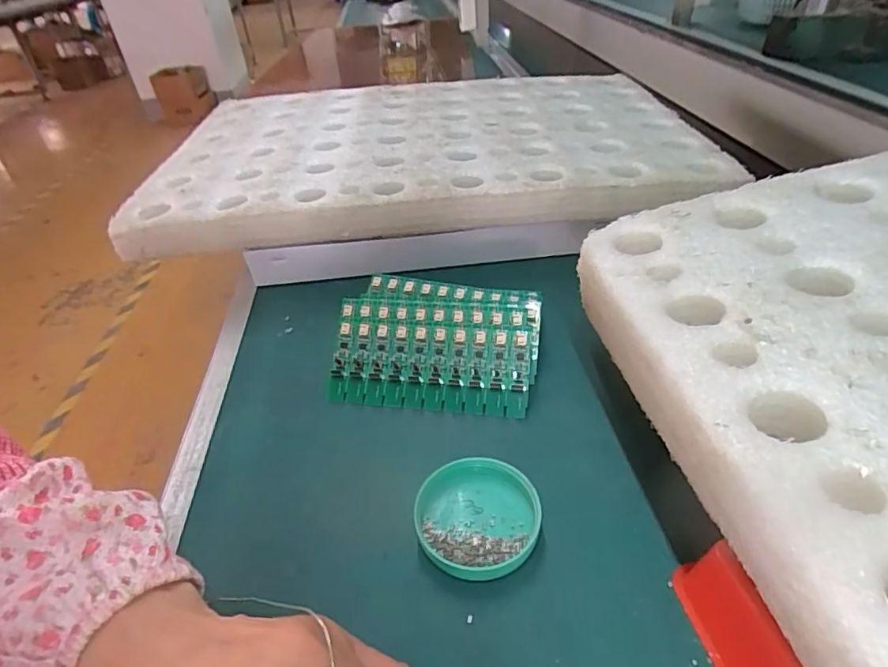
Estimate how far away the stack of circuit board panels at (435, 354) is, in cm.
38.6
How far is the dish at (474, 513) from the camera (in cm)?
28.5
